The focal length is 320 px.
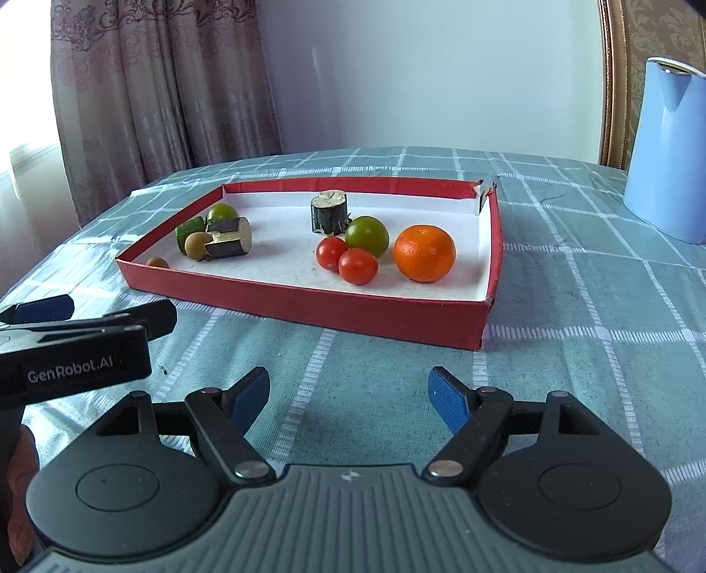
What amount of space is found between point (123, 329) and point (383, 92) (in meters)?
1.16

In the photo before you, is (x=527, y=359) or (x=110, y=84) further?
(x=110, y=84)

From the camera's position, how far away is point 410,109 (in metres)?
0.99

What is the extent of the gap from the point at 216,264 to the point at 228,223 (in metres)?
0.04

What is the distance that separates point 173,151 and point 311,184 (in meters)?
0.80

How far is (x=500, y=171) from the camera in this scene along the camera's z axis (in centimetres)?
42.9

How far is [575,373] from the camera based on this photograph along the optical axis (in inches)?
5.95

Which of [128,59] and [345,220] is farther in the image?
[128,59]

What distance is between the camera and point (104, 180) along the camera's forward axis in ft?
2.49

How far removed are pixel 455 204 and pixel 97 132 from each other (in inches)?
39.96

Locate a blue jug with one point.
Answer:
[670,154]

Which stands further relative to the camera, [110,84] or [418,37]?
[418,37]

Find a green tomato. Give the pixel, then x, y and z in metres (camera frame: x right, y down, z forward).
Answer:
[367, 236], at (0.014, -0.044, 0.249)

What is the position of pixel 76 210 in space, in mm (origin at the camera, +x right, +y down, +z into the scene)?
(-745, -232, 654)

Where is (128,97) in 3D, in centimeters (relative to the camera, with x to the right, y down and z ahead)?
(-65.4, -58.3, 68.4)

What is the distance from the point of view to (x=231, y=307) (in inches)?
8.94

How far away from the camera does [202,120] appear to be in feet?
3.00

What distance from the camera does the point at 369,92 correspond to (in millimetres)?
1015

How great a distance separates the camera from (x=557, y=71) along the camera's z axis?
26.34 inches

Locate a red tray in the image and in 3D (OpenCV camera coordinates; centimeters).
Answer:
(305, 304), at (-2.6, 0.6, 19.5)
